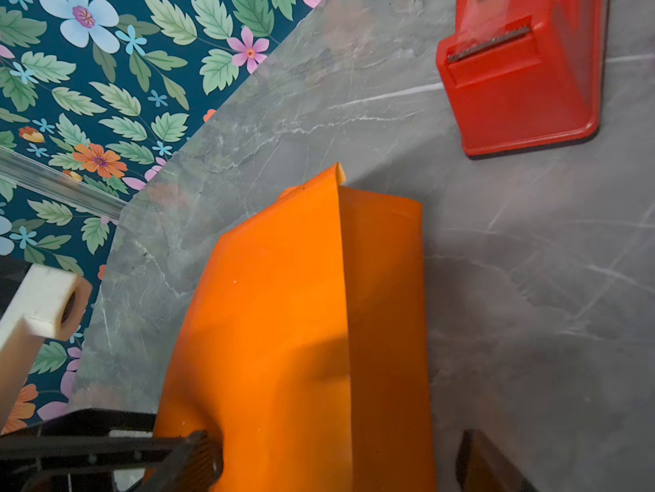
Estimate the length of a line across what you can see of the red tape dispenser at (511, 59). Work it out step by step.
True size ≈ 7.6 cm
Endpoints: (436, 59), (605, 59)
Apparent size = 605 - 436 = 169 px
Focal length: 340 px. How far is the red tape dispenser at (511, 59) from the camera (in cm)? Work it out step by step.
Depth = focal length * true size / apparent size = 340 * 7.6 / 169 = 15.3 cm
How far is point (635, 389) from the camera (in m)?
0.122
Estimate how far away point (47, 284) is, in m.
0.165
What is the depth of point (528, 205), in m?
0.166
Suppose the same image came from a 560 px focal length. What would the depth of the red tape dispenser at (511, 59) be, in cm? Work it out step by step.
Depth = focal length * true size / apparent size = 560 * 7.6 / 169 = 25.2 cm
